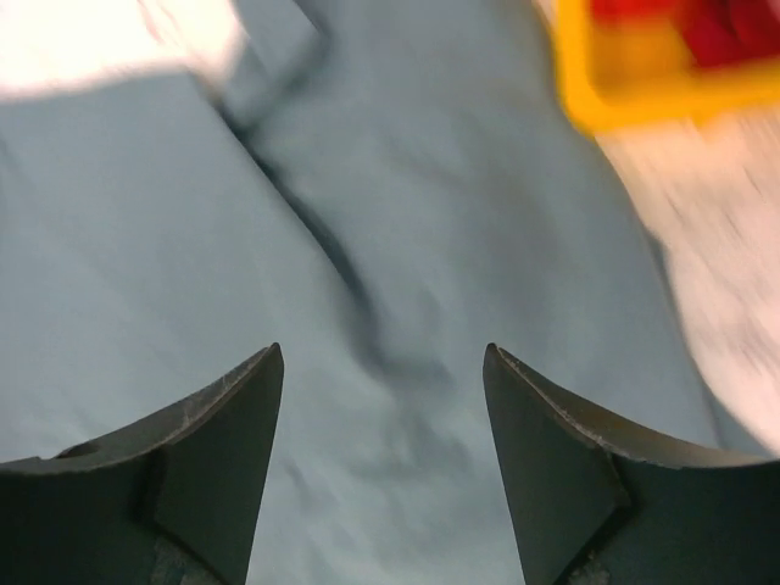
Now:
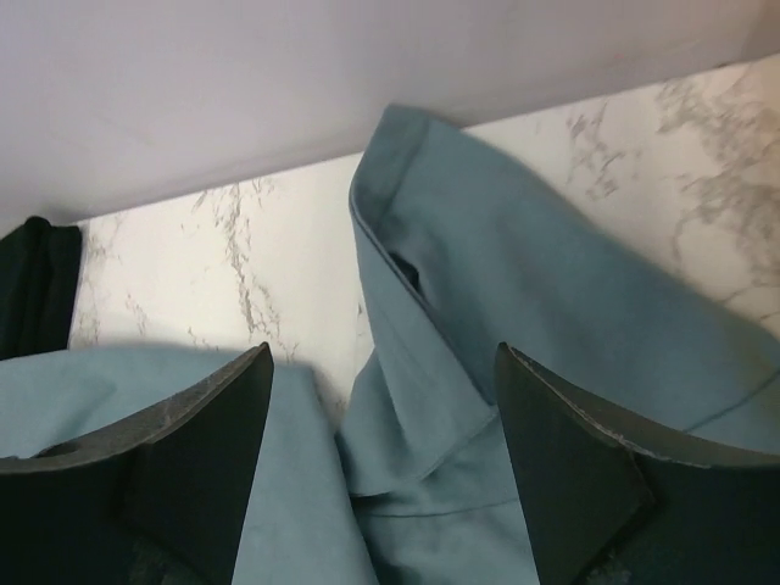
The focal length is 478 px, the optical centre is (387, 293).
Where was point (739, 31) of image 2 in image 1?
out of view
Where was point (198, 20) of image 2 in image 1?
out of view
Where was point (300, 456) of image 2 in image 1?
[200, 110]
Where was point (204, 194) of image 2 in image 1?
out of view
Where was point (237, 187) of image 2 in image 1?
out of view
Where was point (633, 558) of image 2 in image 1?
on the gripper
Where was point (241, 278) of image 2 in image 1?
out of view
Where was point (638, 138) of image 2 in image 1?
out of view
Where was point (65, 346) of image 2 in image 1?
out of view
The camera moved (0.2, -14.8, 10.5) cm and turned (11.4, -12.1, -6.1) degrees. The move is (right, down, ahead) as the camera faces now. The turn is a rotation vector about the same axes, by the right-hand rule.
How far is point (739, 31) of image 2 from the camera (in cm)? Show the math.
Match in image 1: out of view, so can't triangulate
Estimated depth ≈ 18.6 cm
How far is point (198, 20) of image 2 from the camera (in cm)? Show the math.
Match in image 1: out of view, so can't triangulate
Estimated depth ≈ 19.3 cm
